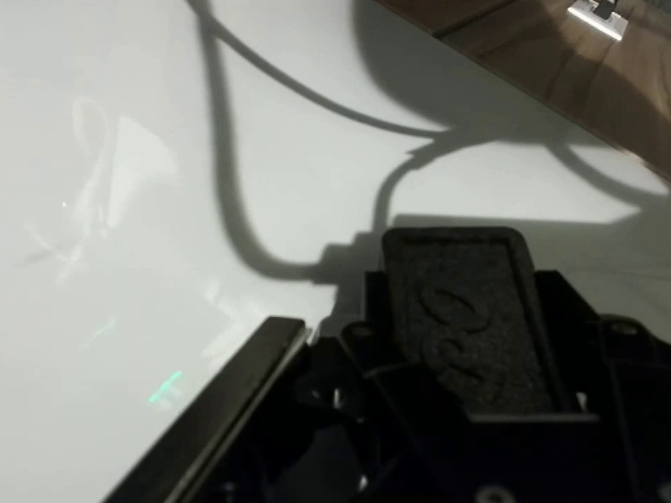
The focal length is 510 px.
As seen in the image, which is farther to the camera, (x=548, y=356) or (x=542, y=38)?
(x=542, y=38)

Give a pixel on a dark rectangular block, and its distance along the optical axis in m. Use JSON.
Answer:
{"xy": [472, 329], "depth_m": 0.146}

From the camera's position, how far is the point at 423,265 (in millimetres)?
160

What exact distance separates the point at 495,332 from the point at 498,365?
0.010 metres

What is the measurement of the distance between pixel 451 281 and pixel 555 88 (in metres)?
0.360

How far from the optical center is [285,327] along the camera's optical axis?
122mm

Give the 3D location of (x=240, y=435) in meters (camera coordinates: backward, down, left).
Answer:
(-0.091, 0.032, 0.016)

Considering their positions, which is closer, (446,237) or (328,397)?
(328,397)

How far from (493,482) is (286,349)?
0.183 ft

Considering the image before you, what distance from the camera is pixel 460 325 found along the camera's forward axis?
0.147 m

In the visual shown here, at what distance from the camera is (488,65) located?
1.419ft

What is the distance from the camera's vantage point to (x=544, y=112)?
0.424 meters

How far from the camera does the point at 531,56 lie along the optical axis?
47.0cm

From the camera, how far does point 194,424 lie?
0.093 meters

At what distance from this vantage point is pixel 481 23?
48.3 cm

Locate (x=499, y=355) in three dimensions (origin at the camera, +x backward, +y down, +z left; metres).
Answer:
(-0.141, 0.029, -0.046)

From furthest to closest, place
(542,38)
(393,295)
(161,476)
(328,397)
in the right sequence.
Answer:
(542,38) → (393,295) → (328,397) → (161,476)

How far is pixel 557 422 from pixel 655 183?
0.387m
